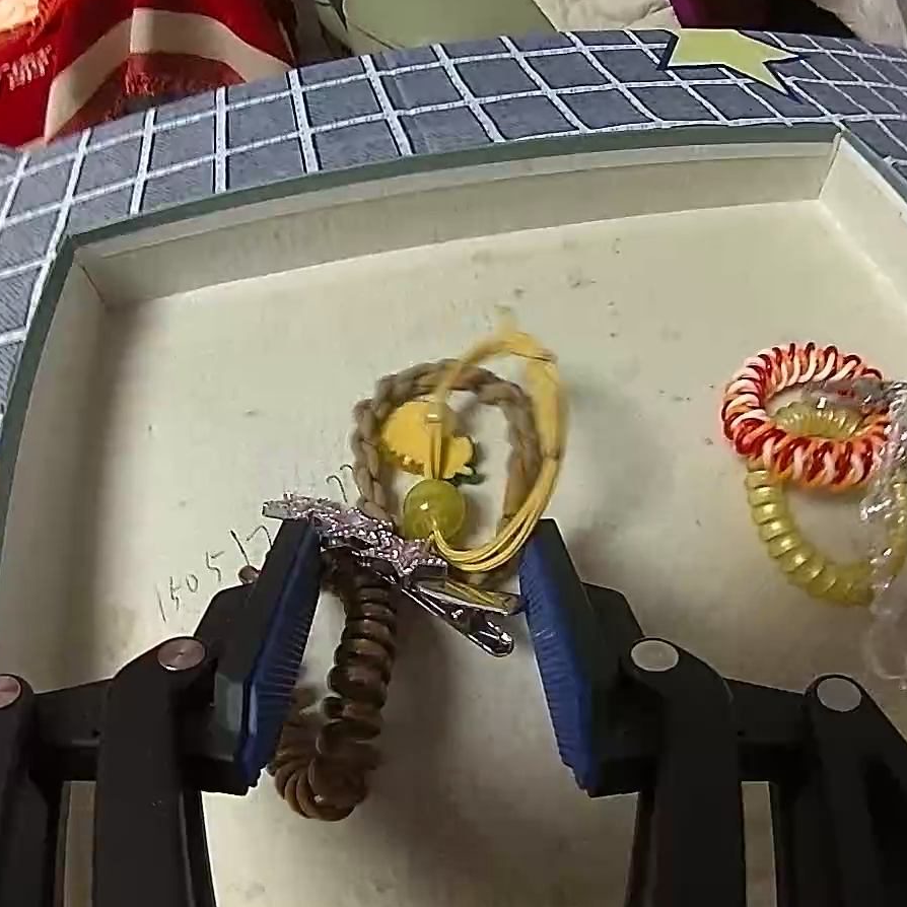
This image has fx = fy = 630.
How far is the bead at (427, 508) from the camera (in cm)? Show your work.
Actual size ~ 1.4 cm
Endpoints: (402, 506), (464, 513)
Size in pixels = sqrt((464 - 402)**2 + (513 - 506)**2) = 62 px
Depth = focal length * actual size / size in pixels = 630 * 1.4 / 62 = 14.2 cm
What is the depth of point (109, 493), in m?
0.154
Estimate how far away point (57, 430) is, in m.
0.152
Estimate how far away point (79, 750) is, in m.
0.062
